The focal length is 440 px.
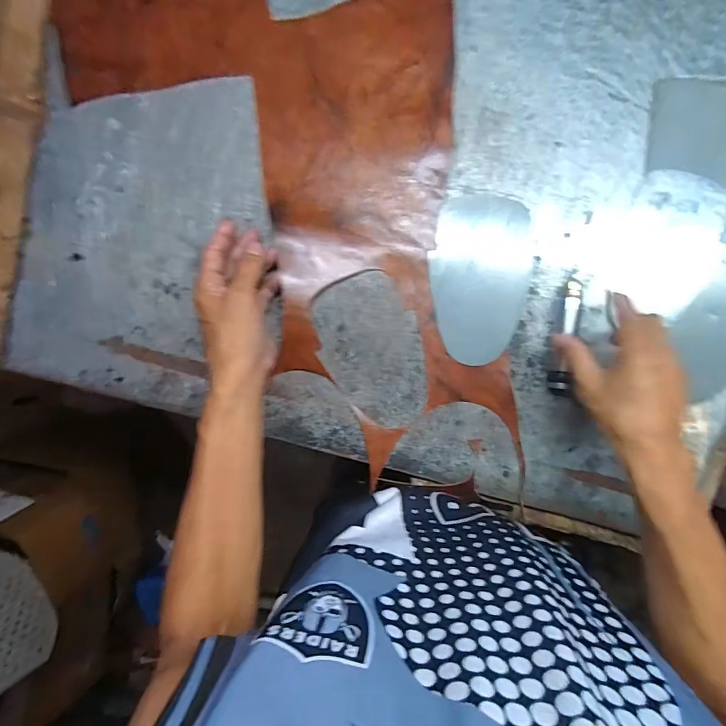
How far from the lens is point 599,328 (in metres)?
0.446

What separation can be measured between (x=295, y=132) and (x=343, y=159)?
5.4cm

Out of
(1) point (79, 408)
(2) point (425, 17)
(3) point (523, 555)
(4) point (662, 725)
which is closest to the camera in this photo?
(4) point (662, 725)

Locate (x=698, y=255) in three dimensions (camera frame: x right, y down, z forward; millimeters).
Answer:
(339, -105, 437)

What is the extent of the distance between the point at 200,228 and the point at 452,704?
46.7 cm

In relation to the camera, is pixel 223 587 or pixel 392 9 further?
pixel 392 9

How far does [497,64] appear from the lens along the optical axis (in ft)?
1.469

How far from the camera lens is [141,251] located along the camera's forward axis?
0.491 m

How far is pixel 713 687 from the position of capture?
28.8 centimetres

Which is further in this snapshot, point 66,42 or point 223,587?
point 66,42

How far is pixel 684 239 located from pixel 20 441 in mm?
1638

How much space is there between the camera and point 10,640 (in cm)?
86.4

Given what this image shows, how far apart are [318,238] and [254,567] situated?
319 millimetres

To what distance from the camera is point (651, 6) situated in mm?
435

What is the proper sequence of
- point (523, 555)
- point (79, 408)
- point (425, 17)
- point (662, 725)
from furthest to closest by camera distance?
point (79, 408) → point (425, 17) → point (523, 555) → point (662, 725)

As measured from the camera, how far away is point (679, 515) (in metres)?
0.330

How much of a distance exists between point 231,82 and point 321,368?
0.944 ft

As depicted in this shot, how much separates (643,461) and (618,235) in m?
0.236

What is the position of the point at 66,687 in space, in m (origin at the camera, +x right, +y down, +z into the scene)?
(-0.763, 0.845, 1.112)

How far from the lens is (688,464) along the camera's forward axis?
1.089ft

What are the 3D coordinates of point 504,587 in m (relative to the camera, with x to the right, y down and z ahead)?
(0.105, 0.165, 0.303)

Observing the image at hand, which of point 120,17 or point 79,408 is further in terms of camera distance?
point 79,408

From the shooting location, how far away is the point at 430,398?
0.476 m
